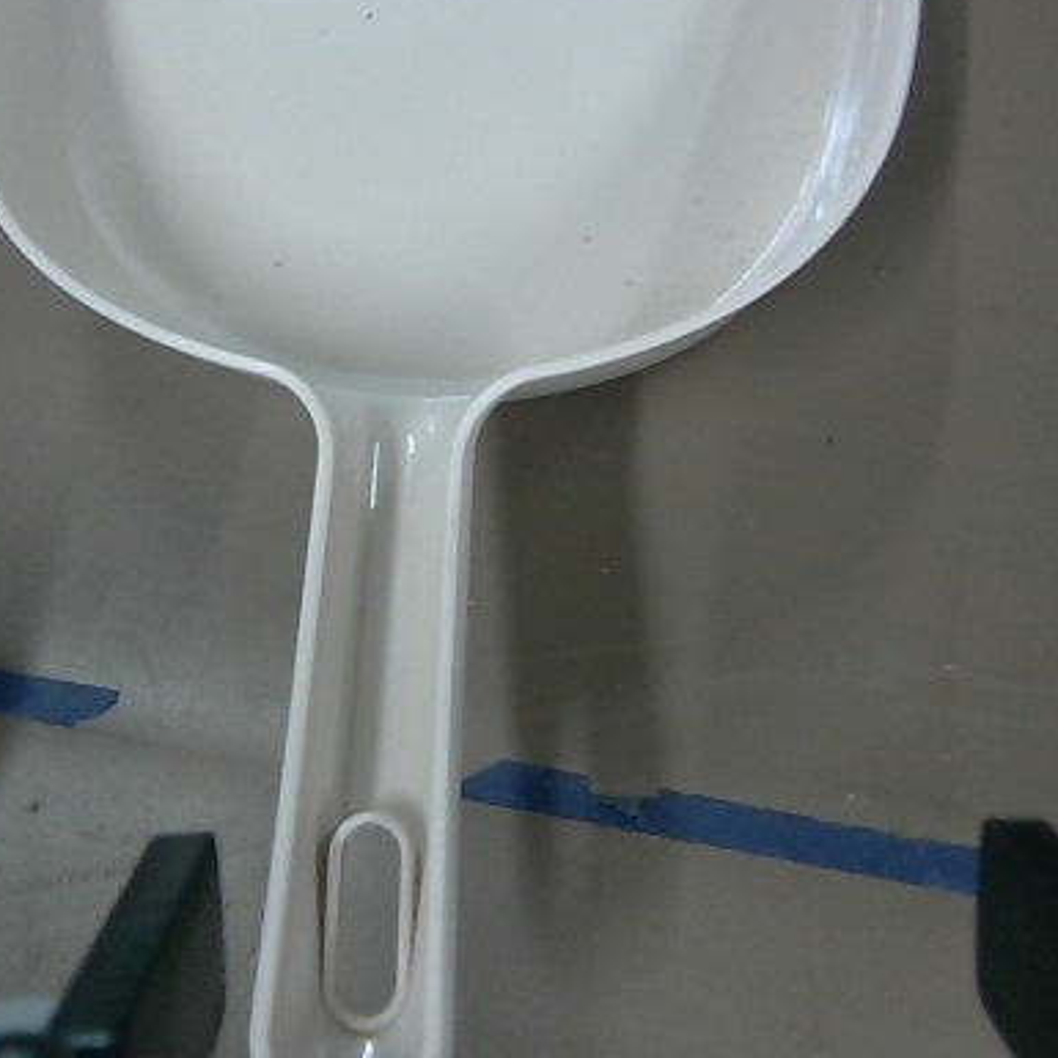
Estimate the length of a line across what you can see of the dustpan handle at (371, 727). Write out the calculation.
Physical size ≈ 2.8 cm
Endpoints: (288, 724), (456, 731)
Apparent size = √((456 - 288)² + (731 - 724)²) = 168 px
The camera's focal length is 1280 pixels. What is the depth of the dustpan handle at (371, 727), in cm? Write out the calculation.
Depth = focal length · physical size / apparent size = 1280 · 2.8 / 168 = 21.3 cm
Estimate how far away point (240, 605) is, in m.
0.298
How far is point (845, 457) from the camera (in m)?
0.298
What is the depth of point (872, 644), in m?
0.288
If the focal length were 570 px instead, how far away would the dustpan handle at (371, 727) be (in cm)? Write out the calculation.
Depth = focal length · physical size / apparent size = 570 · 2.8 / 168 = 9.5 cm
